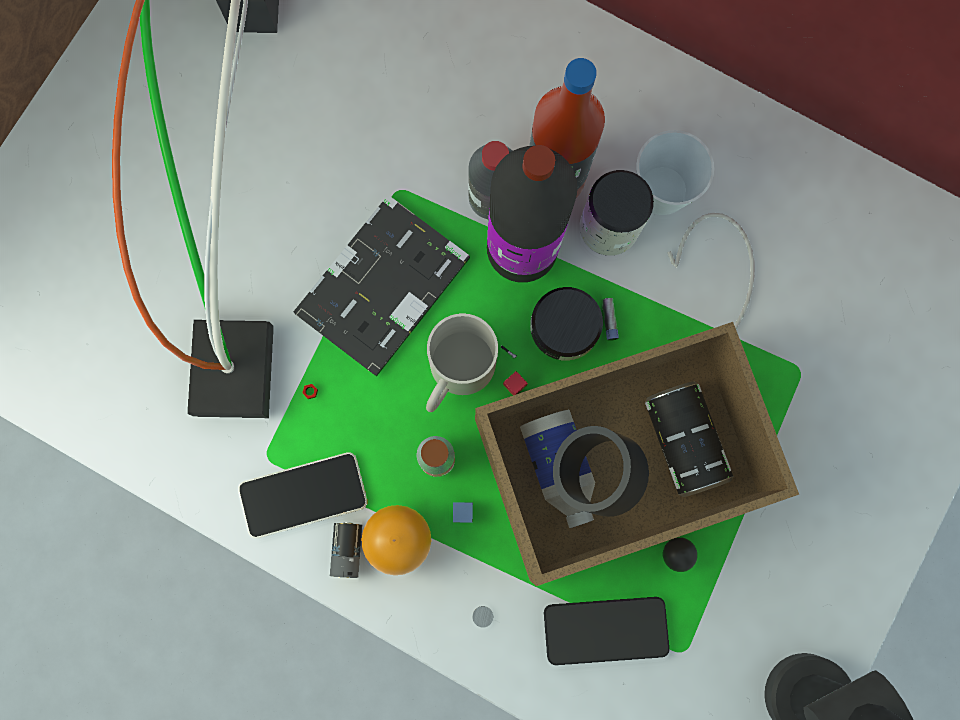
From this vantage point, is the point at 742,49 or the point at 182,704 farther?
the point at 182,704

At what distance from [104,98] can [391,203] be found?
389 millimetres

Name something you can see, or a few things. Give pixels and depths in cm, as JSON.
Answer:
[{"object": "bottle", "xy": [543, 457], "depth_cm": 119.1}]

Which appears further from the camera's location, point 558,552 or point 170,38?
point 170,38

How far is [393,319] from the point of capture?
1262 millimetres

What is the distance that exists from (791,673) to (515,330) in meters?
0.505

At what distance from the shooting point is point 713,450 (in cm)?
118.8

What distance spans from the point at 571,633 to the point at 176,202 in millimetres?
648

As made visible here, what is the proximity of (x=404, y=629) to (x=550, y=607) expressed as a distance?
171 millimetres

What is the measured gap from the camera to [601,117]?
1110mm

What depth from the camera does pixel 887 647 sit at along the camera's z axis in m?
2.126

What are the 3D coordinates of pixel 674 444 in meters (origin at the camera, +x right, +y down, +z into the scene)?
(0.222, 0.096, 1.194)

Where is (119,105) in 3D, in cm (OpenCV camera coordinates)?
(-34.6, -24.4, 100.4)

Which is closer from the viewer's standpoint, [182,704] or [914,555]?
[914,555]

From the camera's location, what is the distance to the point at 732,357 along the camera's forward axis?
1.167m

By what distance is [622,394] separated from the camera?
1.260 metres

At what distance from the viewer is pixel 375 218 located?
1.282 meters

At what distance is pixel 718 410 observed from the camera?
125.8 cm
